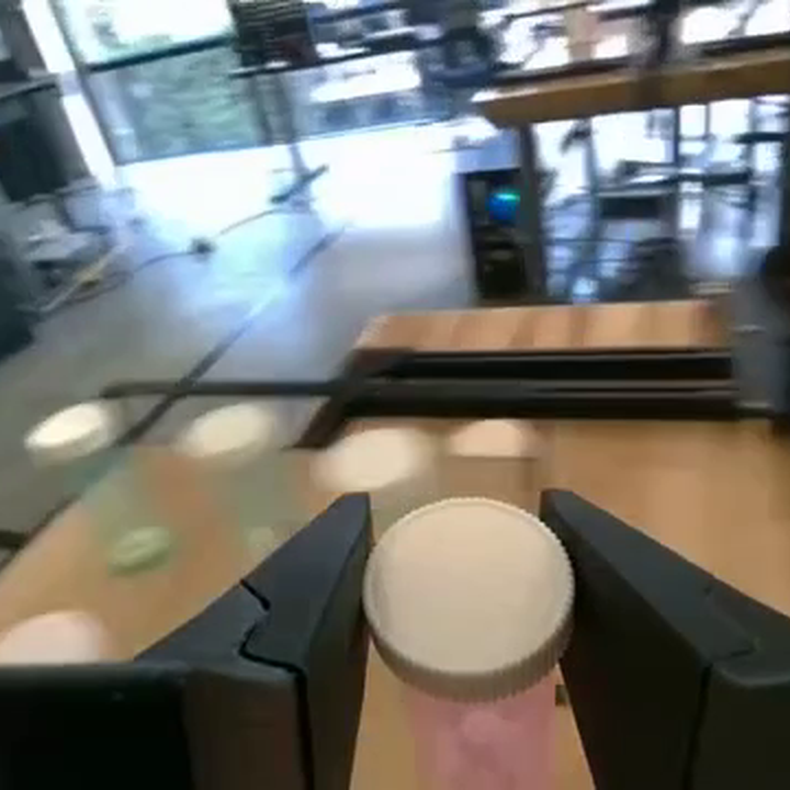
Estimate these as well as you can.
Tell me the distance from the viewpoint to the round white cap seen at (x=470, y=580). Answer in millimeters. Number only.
84

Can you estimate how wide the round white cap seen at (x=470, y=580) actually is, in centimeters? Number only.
2.4

